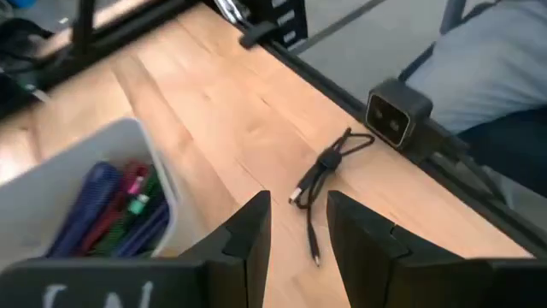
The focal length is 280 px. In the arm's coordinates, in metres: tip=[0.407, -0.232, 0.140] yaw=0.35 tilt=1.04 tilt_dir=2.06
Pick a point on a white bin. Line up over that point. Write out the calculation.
White bin: at (38, 195)
Going straight down, the gripper lands at: (329, 287)
Gap right in the picture ~ -0.246 m
Gap up in the picture ~ 0.073 m
Picture right, in the arm's axes = (cos(yaw), sin(yaw)) = (cos(0.35), sin(0.35)) = (0.939, 0.343)
Picture up, in the arm's axes = (-sin(yaw), cos(yaw)) = (-0.343, 0.939)
Move = gap right * picture right + gap up * picture up = -0.246 * (0.939, 0.343) + 0.073 * (-0.343, 0.939) = (-0.256, -0.016) m
Goal = tip + move = (0.407, -0.232) + (-0.256, -0.016) = (0.151, -0.248) m
Length of the move = sqrt((-0.256)**2 + (-0.016)**2) = 0.256 m
Lined up to begin with (within 0.02 m)? 0.256 >= 0.02, so no
